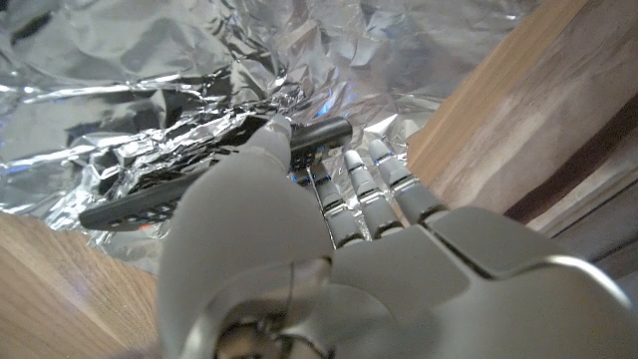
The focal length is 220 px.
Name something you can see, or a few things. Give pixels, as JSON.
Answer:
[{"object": "remote", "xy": [324, 131]}]

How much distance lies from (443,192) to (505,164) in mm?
135

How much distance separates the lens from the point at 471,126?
1.375 feet

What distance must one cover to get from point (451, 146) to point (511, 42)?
0.587ft

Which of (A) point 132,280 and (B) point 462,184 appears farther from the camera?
(B) point 462,184

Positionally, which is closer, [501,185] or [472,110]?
[472,110]

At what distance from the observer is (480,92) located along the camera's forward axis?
0.341 meters

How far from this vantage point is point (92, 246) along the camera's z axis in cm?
17.0

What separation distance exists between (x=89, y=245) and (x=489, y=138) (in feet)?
1.945

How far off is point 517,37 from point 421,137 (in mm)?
155

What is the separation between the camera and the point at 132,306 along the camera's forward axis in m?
0.253

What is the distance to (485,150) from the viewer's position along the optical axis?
0.443 meters

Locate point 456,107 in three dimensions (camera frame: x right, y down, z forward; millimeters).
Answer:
(213, -108, 334)

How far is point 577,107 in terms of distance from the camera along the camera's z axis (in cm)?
33.2

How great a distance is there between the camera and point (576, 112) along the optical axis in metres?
0.333

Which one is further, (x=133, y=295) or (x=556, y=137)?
(x=556, y=137)

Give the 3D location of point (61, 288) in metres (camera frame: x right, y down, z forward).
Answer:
(-0.208, 0.078, 0.183)

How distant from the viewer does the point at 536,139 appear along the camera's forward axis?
0.377 metres
